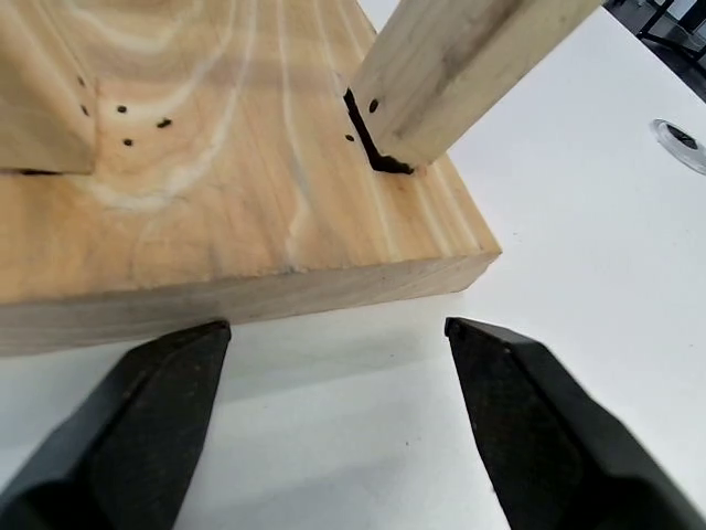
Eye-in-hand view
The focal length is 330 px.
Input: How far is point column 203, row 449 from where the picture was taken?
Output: around 90mm
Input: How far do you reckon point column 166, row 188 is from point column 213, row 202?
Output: around 12mm
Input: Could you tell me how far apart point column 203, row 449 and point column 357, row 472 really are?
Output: around 43mm
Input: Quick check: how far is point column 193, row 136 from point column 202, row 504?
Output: around 101mm
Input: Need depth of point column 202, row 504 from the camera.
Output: around 84mm
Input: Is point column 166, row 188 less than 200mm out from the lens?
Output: yep
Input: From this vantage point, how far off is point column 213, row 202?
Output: around 90mm
